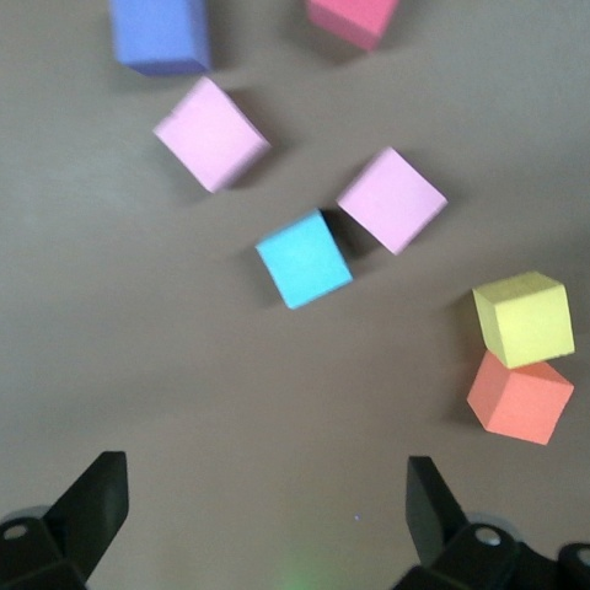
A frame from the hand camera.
does the gripper need to shift left to line up with the pink block at 358,21
Answer in JSON.
=> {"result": false}
Before approaching the mostly hidden yellow cube at 524,310, how far must I move horizontally and vertically to be lined up? I need it in centimetres. No need to be exact. Answer in JSON. Use signs: + is right and up.
=> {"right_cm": 20, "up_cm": 3}
What's the vertical misalignment between the gripper heading and the pink block at 358,21, seen in the wrist cam? I need it in centimetres. No need to be exact. Answer in JSON. Positive means up.
=> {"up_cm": 25}
how far in front of the tool tip is the pink block at 358,21, along the approach
I need it in centimetres. No need to be exact. Answer in JSON.
=> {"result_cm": 21}
How far do I shift left or right to line up with the small matte orange-red foam cube at 519,402? I need it in centimetres. No need to be exact. Answer in JSON. Use signs: + is right.
=> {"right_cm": 21}
Depth estimate for the small matte orange-red foam cube at 519,402, please. I need it in centimetres. No need to be exact. Answer in JSON.
=> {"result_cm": 42}
